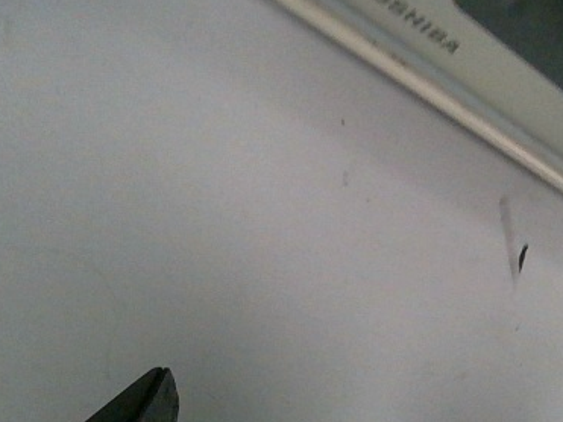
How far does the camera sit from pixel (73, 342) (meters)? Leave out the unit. 0.180
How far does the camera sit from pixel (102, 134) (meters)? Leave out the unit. 0.196
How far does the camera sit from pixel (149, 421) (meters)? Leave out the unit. 0.089
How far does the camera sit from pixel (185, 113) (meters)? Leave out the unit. 0.209
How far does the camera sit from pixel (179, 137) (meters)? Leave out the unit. 0.206
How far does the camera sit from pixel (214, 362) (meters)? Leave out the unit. 0.197
